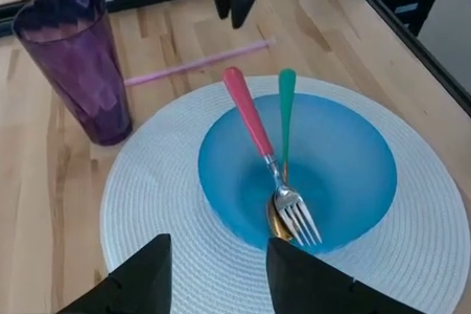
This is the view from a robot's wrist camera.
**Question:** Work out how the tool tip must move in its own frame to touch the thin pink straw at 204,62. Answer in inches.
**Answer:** Right: 0.2 in / up: 2.5 in / forward: 16.9 in

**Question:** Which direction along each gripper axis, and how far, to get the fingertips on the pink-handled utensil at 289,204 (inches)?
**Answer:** Right: 3.4 in / down: 2.8 in / forward: 8.4 in

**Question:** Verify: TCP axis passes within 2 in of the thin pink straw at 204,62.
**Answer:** No

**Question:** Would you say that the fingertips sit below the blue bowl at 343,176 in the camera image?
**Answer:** Yes

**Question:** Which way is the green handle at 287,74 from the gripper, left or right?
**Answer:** Right

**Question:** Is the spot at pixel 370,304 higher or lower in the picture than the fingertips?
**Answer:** Lower

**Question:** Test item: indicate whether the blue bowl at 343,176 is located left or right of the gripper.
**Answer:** Right

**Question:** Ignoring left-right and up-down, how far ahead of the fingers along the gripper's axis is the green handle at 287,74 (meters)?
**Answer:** 0.260 m

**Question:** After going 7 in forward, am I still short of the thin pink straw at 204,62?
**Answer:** Yes

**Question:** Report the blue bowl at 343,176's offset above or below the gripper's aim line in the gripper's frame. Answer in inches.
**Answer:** Down: 1.8 in

